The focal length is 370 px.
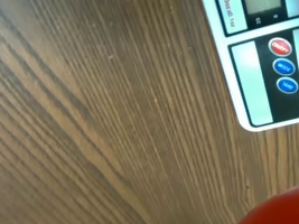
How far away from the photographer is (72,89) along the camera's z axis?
259 millimetres

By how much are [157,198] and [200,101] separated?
103 mm

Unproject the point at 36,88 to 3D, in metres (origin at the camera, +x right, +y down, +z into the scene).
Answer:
(-0.071, -0.015, 0.259)

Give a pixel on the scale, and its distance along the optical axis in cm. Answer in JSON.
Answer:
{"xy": [252, 11], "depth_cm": 20.9}

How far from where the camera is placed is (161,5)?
0.746 ft

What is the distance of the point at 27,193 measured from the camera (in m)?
0.310

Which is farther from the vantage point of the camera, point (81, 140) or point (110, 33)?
point (81, 140)

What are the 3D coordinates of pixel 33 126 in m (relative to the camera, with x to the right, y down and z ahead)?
(-0.079, 0.012, 0.275)

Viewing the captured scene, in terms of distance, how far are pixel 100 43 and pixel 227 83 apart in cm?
8.4

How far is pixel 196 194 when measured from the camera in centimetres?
31.3

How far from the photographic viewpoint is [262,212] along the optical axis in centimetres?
8.2

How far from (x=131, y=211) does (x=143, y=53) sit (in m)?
0.148

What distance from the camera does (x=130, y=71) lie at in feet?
0.823

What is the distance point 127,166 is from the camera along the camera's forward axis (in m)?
0.296

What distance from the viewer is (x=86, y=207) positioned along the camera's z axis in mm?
320

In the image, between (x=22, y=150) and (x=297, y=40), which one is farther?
(x=22, y=150)

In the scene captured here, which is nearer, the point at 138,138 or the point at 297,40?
the point at 297,40

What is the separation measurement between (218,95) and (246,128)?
0.102 ft
